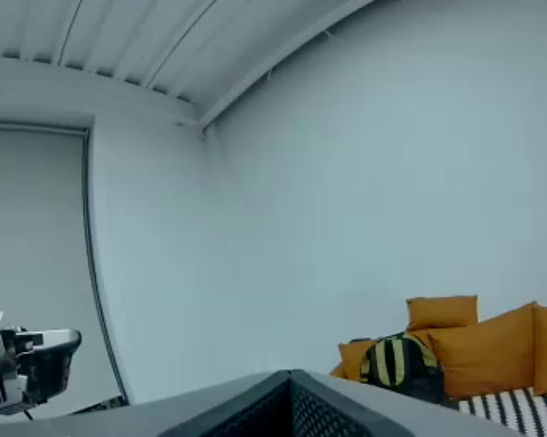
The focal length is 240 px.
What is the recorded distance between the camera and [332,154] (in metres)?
1.34

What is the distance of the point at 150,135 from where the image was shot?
160.2 centimetres

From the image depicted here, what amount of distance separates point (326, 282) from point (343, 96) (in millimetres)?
1089

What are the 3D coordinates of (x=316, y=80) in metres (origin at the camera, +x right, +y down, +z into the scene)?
(0.257, -0.875, 1.422)

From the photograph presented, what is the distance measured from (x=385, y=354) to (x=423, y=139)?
3.372ft

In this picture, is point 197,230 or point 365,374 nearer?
point 365,374

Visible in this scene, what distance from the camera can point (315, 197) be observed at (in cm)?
139.2

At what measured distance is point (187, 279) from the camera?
58.97 inches

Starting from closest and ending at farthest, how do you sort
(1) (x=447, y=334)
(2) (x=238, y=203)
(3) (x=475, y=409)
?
(3) (x=475, y=409) → (1) (x=447, y=334) → (2) (x=238, y=203)

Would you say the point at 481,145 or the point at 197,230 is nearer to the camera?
the point at 481,145

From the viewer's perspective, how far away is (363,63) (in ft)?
4.06

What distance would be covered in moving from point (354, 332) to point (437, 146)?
107.6cm

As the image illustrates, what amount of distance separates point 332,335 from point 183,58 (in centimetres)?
197.3

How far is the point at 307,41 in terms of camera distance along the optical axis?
1477mm

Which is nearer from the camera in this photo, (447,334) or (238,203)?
(447,334)

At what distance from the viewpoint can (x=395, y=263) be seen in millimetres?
1091

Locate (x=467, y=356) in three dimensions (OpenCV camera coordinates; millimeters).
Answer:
(785, 530, 674)

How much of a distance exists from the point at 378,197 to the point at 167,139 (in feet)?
4.92

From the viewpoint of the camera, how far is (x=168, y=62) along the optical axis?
1389 millimetres

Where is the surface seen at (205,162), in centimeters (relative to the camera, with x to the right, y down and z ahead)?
(-54.4, -45.1, 189.4)

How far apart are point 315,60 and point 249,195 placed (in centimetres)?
101.0

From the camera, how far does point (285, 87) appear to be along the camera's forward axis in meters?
1.57

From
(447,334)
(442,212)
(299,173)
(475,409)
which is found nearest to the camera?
(475,409)
